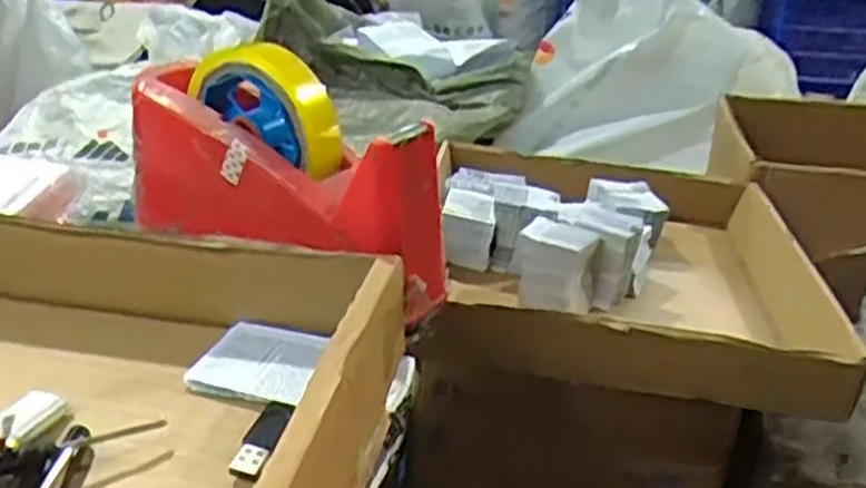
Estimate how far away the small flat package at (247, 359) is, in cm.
40.5
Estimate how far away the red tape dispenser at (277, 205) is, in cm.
45.7
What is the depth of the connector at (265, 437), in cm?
35.8
